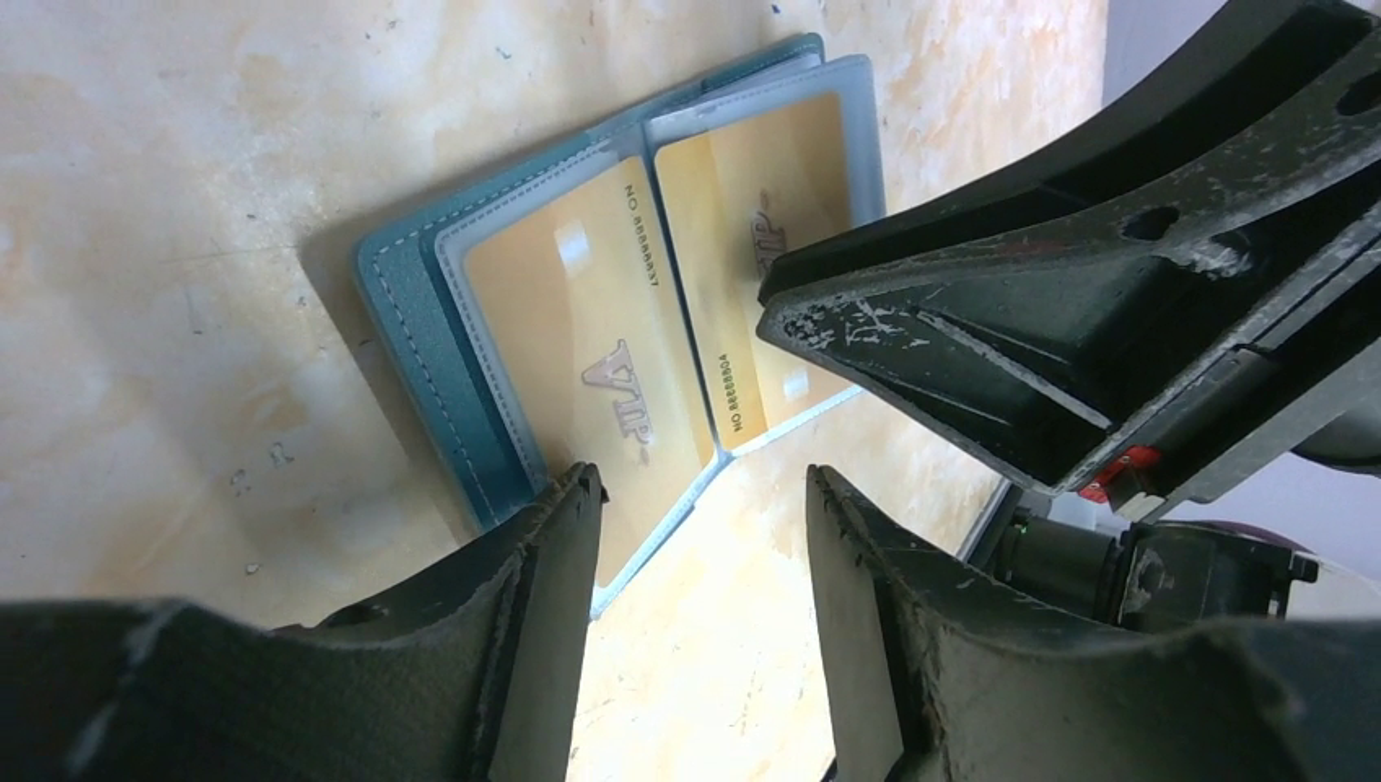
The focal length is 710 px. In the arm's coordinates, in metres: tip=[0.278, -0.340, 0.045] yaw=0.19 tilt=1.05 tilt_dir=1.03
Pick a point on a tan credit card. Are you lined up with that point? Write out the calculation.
Tan credit card: pixel (567, 272)
Going straight down, the gripper lands at: (621, 461)
Error right in the image ≈ -0.016 m
Error up in the image ≈ 0.044 m
Image right, in the arm's axes = (cos(yaw), sin(yaw)) = (cos(0.19), sin(0.19)) = (0.982, 0.189)
Image up, in the arm's axes = (-sin(yaw), cos(yaw)) = (-0.189, 0.982)
Move = error right × image right + error up × image up = -0.016 × (0.982, 0.189) + 0.044 × (-0.189, 0.982) = (-0.024, 0.040) m
Target = tip + move = (0.278, -0.340) + (-0.024, 0.040) = (0.254, -0.300) m
Length of the move = √((-0.024)² + 0.040²) = 0.047 m
Lined up (within 0.02 m)? 0.047 ≥ 0.02, so no
